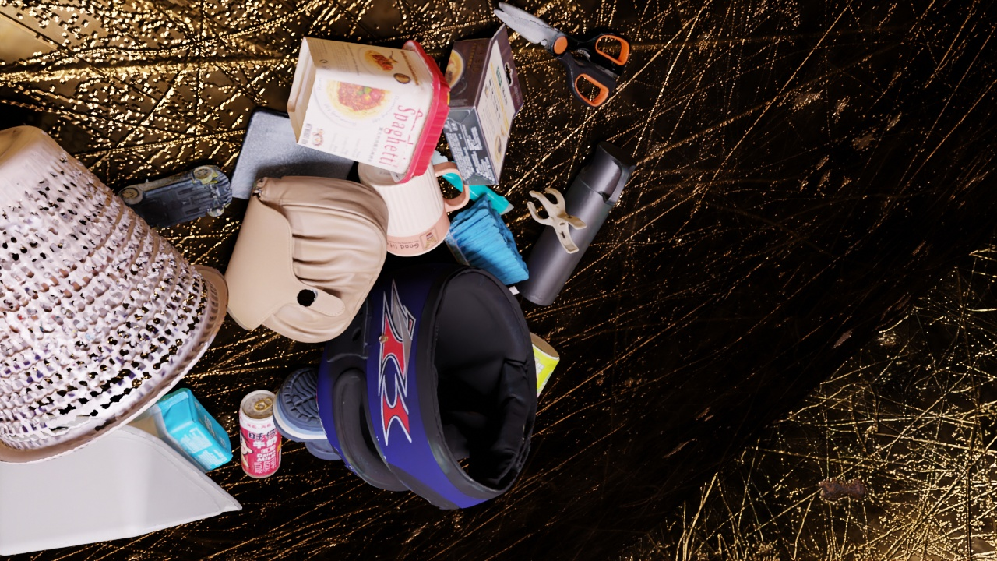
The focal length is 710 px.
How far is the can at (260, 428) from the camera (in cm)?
97.0
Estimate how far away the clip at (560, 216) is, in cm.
94.5
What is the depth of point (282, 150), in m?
0.72
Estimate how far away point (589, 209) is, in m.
0.96
